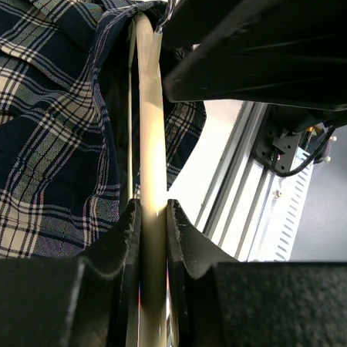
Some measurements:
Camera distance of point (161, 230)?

12 cm.

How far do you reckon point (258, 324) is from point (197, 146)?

39 cm.

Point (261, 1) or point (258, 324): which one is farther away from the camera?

Point (261, 1).

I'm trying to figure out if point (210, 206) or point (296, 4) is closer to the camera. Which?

Point (296, 4).

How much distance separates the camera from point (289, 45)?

12 cm.

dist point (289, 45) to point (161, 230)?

9 cm.

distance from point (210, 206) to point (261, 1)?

32 cm.

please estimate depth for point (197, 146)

42 cm.

